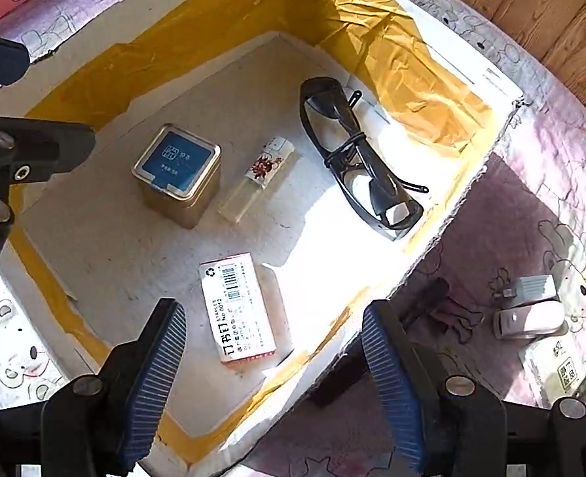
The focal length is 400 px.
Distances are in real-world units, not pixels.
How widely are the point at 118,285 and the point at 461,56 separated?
29.1 centimetres

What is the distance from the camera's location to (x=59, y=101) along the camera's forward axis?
222 millimetres

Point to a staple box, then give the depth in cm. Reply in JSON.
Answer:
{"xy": [241, 317], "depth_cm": 25.5}

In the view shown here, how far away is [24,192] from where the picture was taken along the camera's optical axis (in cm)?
25.3

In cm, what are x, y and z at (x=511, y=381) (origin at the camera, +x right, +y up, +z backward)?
(18.3, -12.2, -28.7)

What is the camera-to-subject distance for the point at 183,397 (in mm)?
252

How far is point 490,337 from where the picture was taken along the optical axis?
0.978 ft

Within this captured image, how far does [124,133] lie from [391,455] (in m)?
0.320

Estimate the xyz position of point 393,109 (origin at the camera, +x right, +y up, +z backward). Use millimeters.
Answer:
(89, 112, -334)

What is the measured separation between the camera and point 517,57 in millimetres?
431

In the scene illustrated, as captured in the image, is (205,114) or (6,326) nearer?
(6,326)

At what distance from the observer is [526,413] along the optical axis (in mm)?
72

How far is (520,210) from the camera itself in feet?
1.135

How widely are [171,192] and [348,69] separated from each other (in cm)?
19.4

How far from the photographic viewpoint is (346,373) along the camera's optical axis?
0.273 meters
